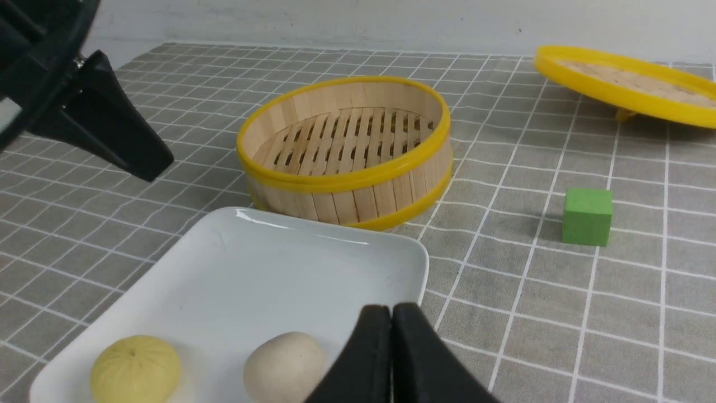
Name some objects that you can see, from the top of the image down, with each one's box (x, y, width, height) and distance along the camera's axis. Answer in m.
yellow round object: [534, 46, 182, 83]; 0.594 m
round bamboo basket: [237, 77, 216, 153]; 0.531 m
green cube: [562, 188, 51, 58]; 0.404 m
white plastic tray: [30, 208, 399, 195]; 0.437 m
beige round object: [243, 332, 81, 71]; 0.301 m
yellow round object: [91, 335, 90, 68]; 0.326 m

